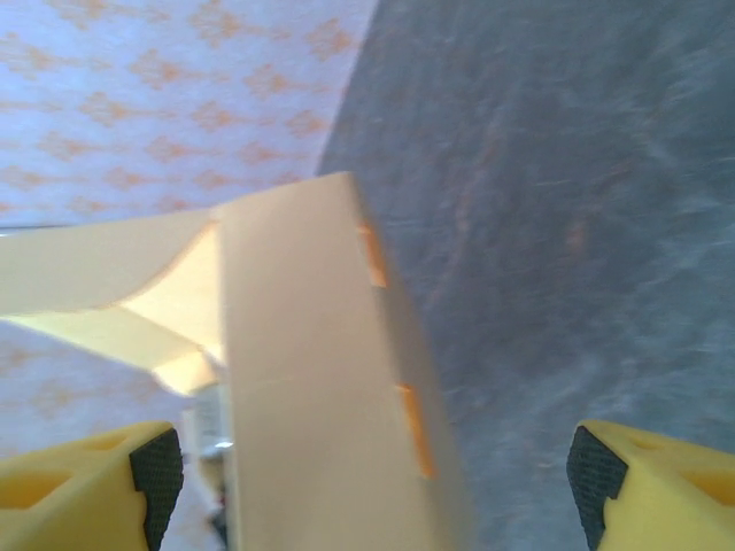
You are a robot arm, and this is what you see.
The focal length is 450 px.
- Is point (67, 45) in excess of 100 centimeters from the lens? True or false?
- False.
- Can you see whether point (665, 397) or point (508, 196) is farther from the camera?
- That would be point (508, 196).
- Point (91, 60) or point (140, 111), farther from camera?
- That's point (140, 111).
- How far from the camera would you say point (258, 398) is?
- I'd say 10.2 centimeters.
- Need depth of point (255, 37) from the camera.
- The depth is 49.0 centimeters.
